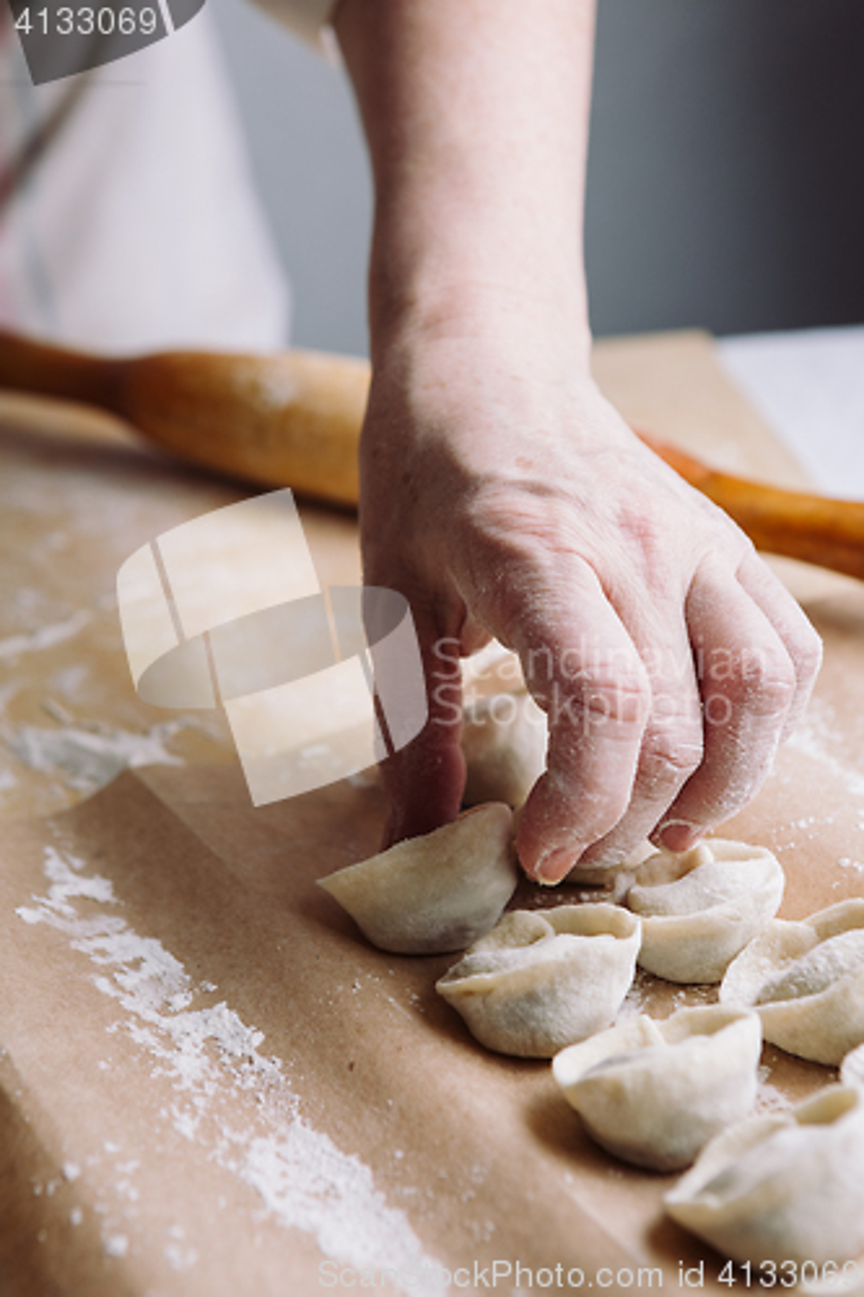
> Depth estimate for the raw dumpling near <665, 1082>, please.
The raw dumpling near <665, 1082> sits about 0.384 m away.
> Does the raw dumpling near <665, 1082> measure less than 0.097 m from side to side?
Yes.
